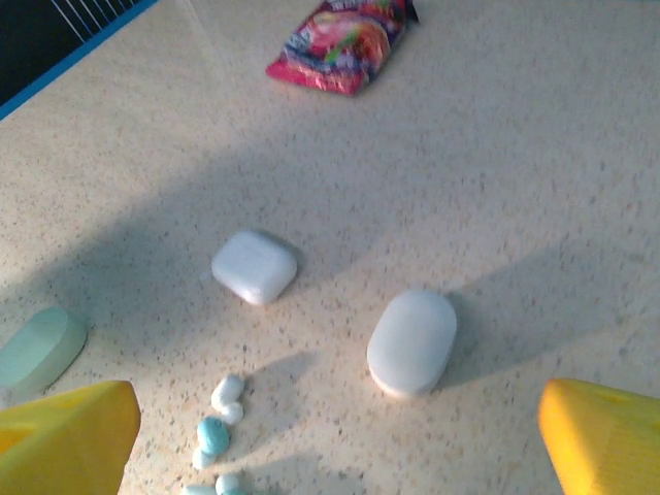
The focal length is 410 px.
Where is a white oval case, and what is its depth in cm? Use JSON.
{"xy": [413, 340], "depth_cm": 21.2}
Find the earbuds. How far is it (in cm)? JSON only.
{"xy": [213, 437], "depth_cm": 22.1}
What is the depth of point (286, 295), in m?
0.277
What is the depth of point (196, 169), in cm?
37.7
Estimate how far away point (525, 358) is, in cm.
21.9
